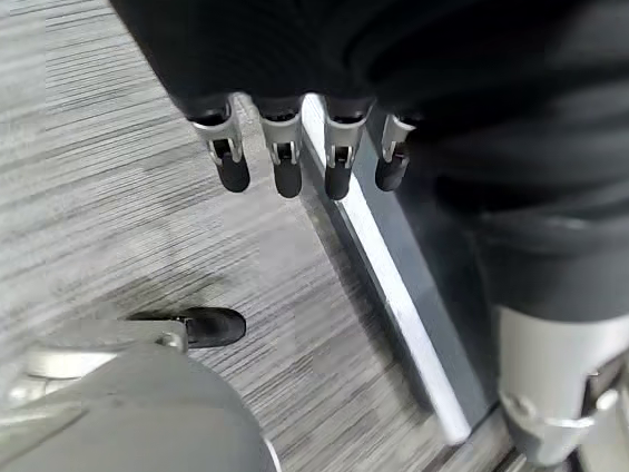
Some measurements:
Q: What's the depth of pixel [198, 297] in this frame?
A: 616 mm.
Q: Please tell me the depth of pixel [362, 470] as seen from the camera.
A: 683 mm.
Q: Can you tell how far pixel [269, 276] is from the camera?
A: 669 mm.
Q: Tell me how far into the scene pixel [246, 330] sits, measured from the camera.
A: 636 mm.
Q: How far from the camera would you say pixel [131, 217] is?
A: 605 mm.
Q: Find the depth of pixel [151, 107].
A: 646 mm.
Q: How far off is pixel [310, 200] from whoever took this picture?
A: 729 mm.
